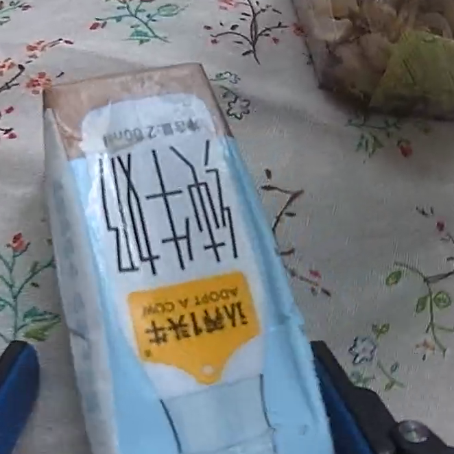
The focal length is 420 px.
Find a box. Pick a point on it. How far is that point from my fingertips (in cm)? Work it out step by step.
Where the fingertips would meet: pixel (164, 350), depth ≈ 13.1 cm
Box: pixel (193, 361), depth ≈ 8.2 cm
Ahead = object depth − fingertip depth = 8.2 − 13.1 = -4.9 cm
Right of the fingertips ≈ 0.6 cm
Down from the fingertips ≈ -1.0 cm
Distance = √(ahead² + right² + down²) = √((-4.9)² + 0.6² + (-1.0)²) = 5.0 cm
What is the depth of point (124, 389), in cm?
8.0
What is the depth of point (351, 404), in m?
0.080
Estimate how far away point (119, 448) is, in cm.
7.7
